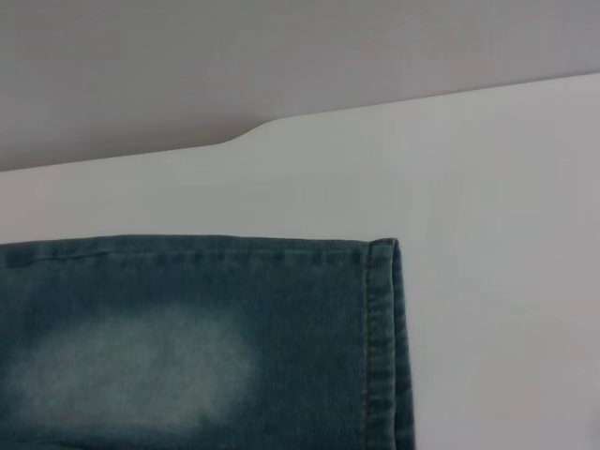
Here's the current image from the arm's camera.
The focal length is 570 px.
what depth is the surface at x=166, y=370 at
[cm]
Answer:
35.2
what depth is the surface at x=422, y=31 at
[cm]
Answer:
42.4
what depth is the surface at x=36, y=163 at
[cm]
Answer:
55.8
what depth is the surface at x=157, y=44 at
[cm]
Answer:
44.0
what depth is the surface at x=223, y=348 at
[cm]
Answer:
35.3
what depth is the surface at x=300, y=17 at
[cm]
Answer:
41.8
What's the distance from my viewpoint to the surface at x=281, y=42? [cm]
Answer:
43.5
